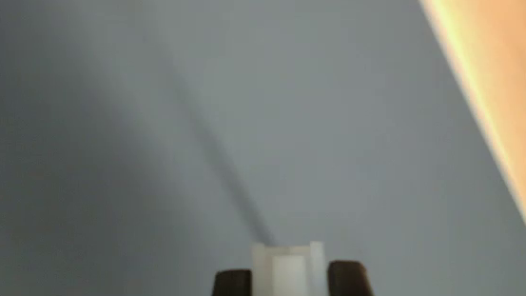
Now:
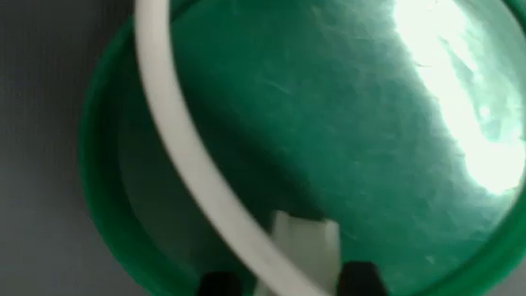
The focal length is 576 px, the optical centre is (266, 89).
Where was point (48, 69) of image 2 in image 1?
out of view
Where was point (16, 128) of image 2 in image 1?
out of view
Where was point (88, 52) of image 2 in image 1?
out of view
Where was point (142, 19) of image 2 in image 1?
out of view
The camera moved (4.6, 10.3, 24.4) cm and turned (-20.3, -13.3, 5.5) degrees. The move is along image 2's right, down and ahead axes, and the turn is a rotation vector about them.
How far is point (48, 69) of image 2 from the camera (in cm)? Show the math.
Same point in image 1: out of view, so can't triangulate
Estimated depth ≈ 10.9 cm
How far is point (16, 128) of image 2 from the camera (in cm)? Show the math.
Same point in image 1: out of view, so can't triangulate
Estimated depth ≈ 11.4 cm
